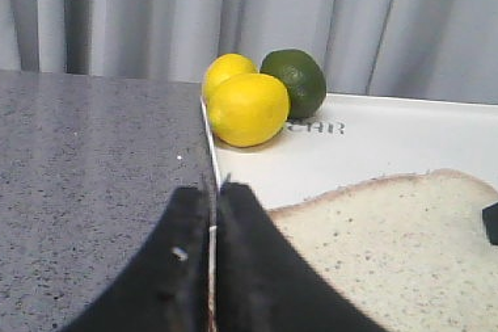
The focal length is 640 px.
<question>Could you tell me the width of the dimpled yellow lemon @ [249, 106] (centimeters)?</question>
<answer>7.3cm</answer>
